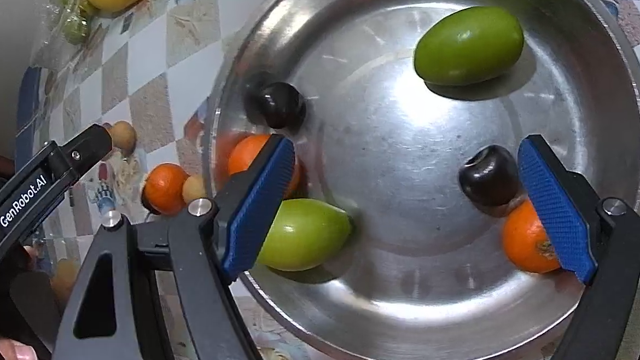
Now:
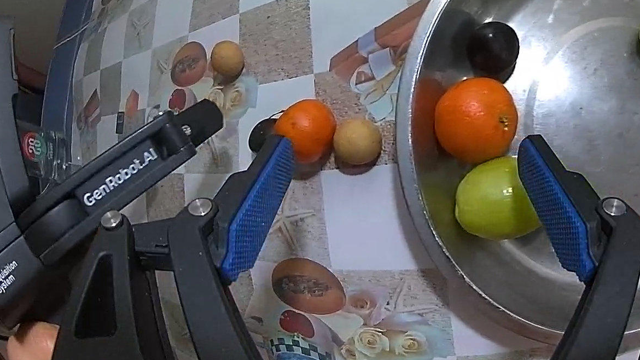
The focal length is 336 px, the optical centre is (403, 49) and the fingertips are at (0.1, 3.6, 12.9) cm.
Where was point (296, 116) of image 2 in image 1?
[154, 177]
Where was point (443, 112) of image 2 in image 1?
[232, 166]
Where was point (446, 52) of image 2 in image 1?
[240, 113]
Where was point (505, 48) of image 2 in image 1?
[284, 103]
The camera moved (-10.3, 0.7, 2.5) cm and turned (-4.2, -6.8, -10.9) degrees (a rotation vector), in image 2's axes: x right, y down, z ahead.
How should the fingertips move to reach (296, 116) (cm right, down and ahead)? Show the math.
In image 1: (154, 177)
Lens distortion: too large to triangulate
Depth by eye ≈ 16.7 cm
Right of the camera ≈ -5.6 cm
Down from the camera ≈ 3.5 cm
Offset = (right, down, depth) - fingertips = (-5.6, 3.5, 16.7) - (0.1, 3.6, 12.9) = (-5.7, -0.1, 3.8) cm
Between the fingers? no
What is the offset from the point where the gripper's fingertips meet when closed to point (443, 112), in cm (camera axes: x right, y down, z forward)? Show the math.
In image 1: (232, 166)
Lens distortion: too large to triangulate
Depth by eye ≈ 14.8 cm
Right of the camera = (x - centre x) * depth / focal length = (443 - 403) * 14.8 / 336 = 1.8 cm
Down from the camera = (y - centre y) * depth / focal length = (112 - 49) * 14.8 / 336 = 2.8 cm
Offset = (right, down, depth) - fingertips = (1.8, 2.8, 14.8) - (0.1, 3.6, 12.9) = (1.7, -0.8, 1.9) cm
Between the fingers? no
